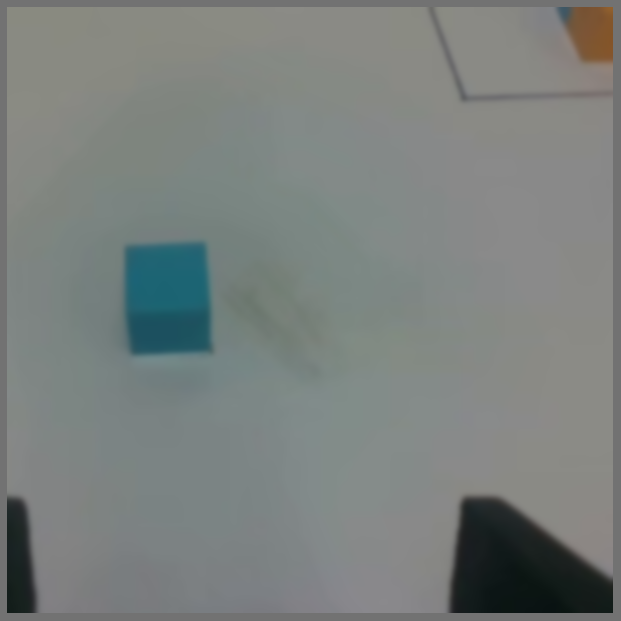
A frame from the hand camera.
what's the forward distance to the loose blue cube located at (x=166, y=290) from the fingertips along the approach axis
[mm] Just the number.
230
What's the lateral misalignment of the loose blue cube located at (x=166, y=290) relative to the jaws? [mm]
left 30
